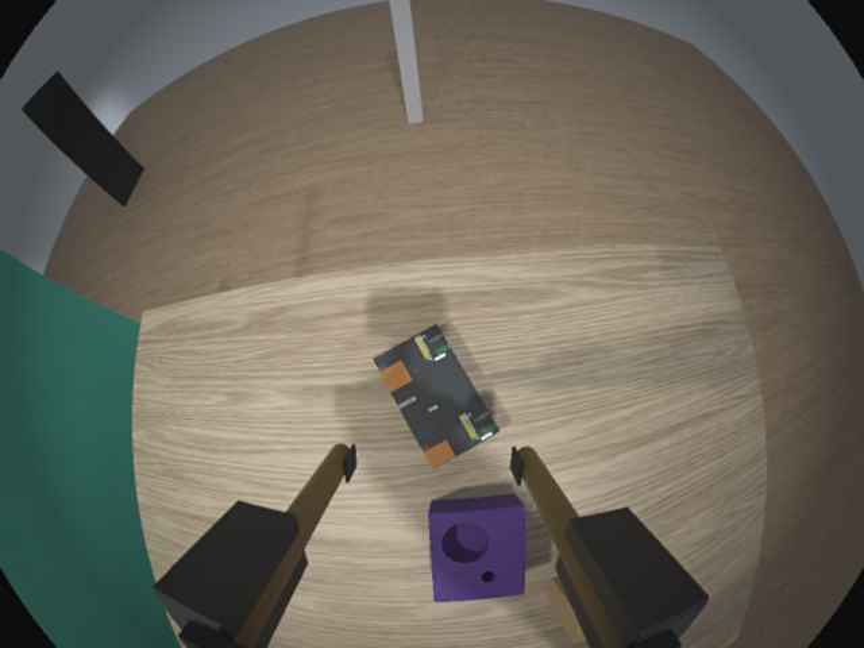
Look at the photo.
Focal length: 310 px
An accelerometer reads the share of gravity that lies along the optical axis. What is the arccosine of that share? 18°
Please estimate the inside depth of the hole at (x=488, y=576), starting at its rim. 0.5 inches
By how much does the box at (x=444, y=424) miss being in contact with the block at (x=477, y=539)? 1.1 inches
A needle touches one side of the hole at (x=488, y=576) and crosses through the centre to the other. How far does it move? 0.4 inches
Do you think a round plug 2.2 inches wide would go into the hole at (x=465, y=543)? nope
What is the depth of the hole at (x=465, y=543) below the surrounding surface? 0.6 inches
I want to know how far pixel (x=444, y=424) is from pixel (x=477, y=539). 3.7 inches
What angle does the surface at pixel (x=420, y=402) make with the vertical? 90°
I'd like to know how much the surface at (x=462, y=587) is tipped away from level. 0°
